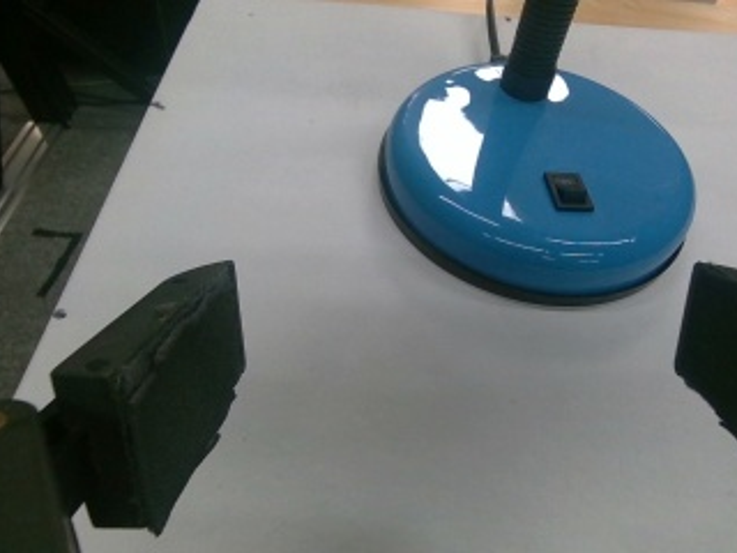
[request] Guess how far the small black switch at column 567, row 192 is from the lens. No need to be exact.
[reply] 19 cm.
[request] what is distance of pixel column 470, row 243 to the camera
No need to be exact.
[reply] 19 cm.
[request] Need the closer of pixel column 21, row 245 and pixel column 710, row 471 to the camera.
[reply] Pixel column 710, row 471.
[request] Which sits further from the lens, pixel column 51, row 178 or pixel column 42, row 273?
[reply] Pixel column 51, row 178.
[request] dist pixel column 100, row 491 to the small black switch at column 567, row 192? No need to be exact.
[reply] 18 cm.
